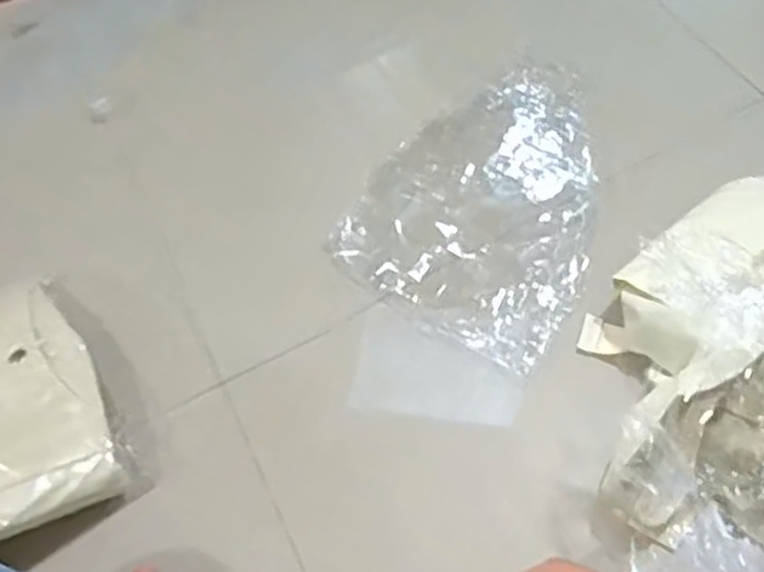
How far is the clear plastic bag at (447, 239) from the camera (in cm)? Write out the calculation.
Edges: (574, 78), (408, 313)
Actual size ≈ 27.0 cm
Size in the image = √((574 − 408)² + (313 − 78)²) = 288 px
Focal length ≈ 820 px
Distance = focal length × actual size / size in the image = 820 × 27.0 / 288 = 76.9 cm
